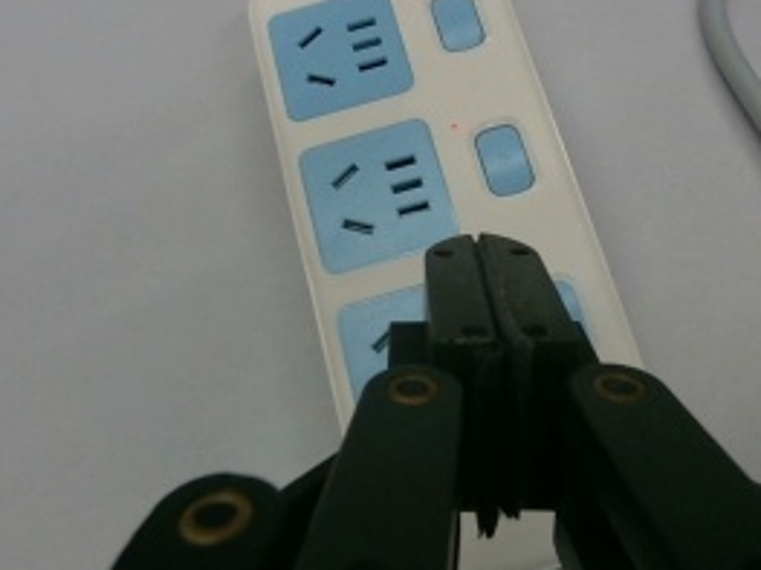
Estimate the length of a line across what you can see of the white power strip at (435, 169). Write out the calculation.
Actual size ≈ 7.0 cm
Edge pixels: (289, 203), (560, 140)
Size in the image = sqrt((560 - 289)^2 + (203 - 140)^2) = 278 px
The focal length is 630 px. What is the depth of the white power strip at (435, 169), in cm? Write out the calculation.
Depth = focal length * actual size / size in the image = 630 * 7.0 / 278 = 15.9 cm
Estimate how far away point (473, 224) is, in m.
0.155
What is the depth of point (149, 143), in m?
0.200
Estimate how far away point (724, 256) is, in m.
0.178
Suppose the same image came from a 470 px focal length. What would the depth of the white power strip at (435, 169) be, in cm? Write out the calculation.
Depth = focal length * actual size / size in the image = 470 * 7.0 / 278 = 11.8 cm
